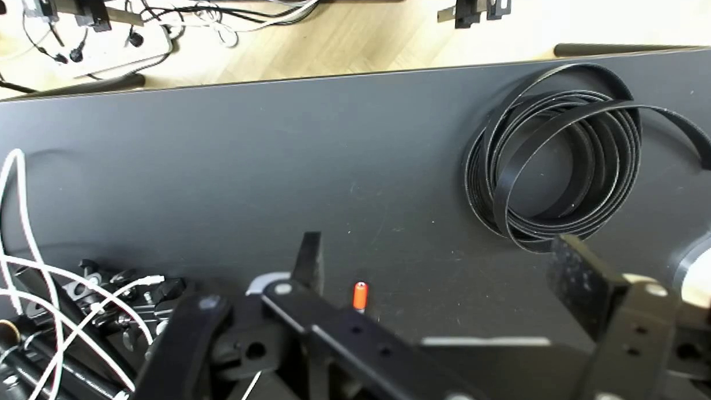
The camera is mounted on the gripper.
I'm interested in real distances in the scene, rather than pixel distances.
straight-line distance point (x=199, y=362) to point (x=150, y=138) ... 51.6 cm.
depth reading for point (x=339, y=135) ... 55.4 cm.
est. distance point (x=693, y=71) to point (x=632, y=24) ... 94.5 cm.
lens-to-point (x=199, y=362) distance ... 8.8 cm.
